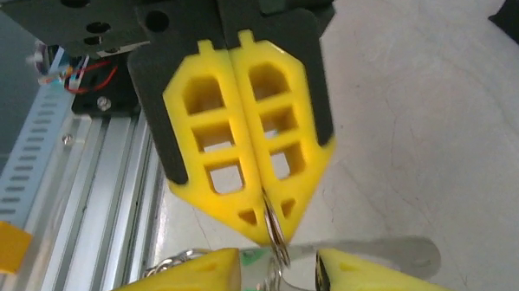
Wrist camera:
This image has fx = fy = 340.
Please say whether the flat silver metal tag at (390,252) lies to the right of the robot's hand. yes
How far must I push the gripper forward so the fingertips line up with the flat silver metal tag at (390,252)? 14.5 centimeters
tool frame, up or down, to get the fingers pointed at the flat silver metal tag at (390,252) down
